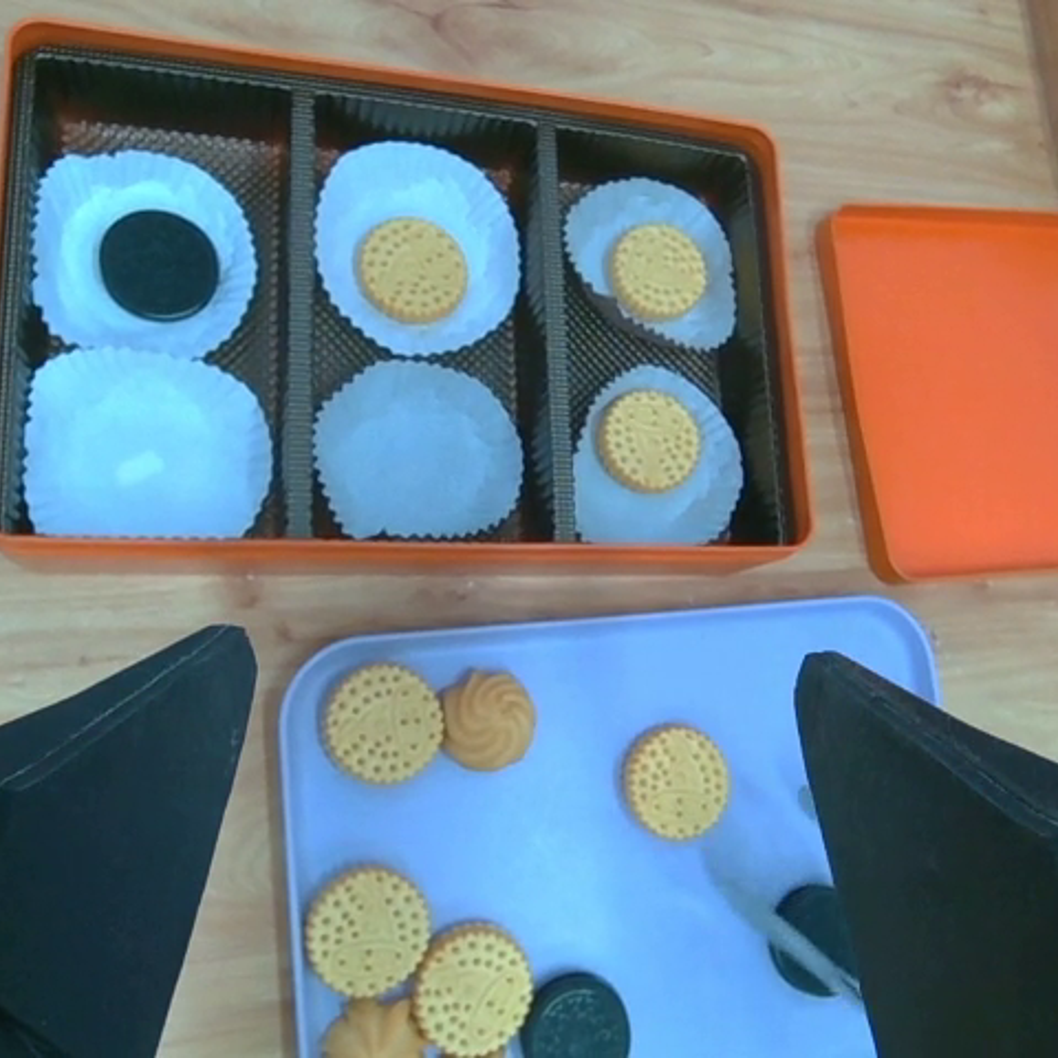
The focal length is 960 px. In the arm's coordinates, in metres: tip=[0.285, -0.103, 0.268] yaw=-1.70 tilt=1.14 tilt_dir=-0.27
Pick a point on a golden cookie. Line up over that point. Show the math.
Golden cookie: at (366, 915)
Where the gripper would land: (353, 725)
Offset right in the picture ≈ 0.009 m
Offset up in the picture ≈ -0.071 m
Picture right, in the arm's axes = (cos(yaw), sin(yaw)) = (cos(-1.70), sin(-1.70)) = (-0.129, -0.992)
Picture up, in the arm's axes = (-sin(yaw), cos(yaw)) = (0.992, -0.129)
Move = offset right * picture right + offset up * picture up = 0.009 * (-0.129, -0.992) + (-0.071) * (0.992, -0.129) = (-0.072, 0.000) m
Target = tip + move = (0.285, -0.103) + (-0.072, 0.000) = (0.213, -0.103) m
Length of the move = sqrt((-0.072)^2 + 0.000^2) = 0.072 m
Already lined up (within 0.02 m)? 0.072 >= 0.02, so no
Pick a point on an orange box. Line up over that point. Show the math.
Orange box: at (256, 111)
Where the gripper would land: (353, 725)
Offset right in the picture ≈ -0.058 m
Offset up in the picture ≈ 0.246 m
Picture right, in the arm's axes = (cos(yaw), sin(yaw)) = (cos(-1.70), sin(-1.70)) = (-0.129, -0.992)
Picture up, in the arm's axes = (-sin(yaw), cos(yaw)) = (0.992, -0.129)
Move = offset right * picture right + offset up * picture up = -0.058 * (-0.129, -0.992) + 0.246 * (0.992, -0.129) = (0.252, 0.026) m
Target = tip + move = (0.285, -0.103) + (0.252, 0.026) = (0.537, -0.077) m
Length of the move = sqrt(0.252^2 + 0.026^2) = 0.253 m
Already lined up (within 0.02 m)? 0.253 >= 0.02, so no
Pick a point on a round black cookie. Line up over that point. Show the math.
Round black cookie: at (580, 1008)
Where the gripper would land: (353, 725)
Offset right in the picture ≈ 0.097 m
Offset up in the picture ≈ -0.108 m
Picture right, in the arm's axes = (cos(yaw), sin(yaw)) = (cos(-1.70), sin(-1.70)) = (-0.129, -0.992)
Picture up, in the arm's axes = (-sin(yaw), cos(yaw)) = (0.992, -0.129)
Move = offset right * picture right + offset up * picture up = 0.097 * (-0.129, -0.992) + (-0.108) * (0.992, -0.129) = (-0.120, -0.082) m
Target = tip + move = (0.285, -0.103) + (-0.120, -0.082) = (0.165, -0.185) m
Length of the move = sqrt((-0.120)^2 + (-0.082)^2) = 0.145 m
Already lined up (within 0.02 m)? 0.145 >= 0.02, so no
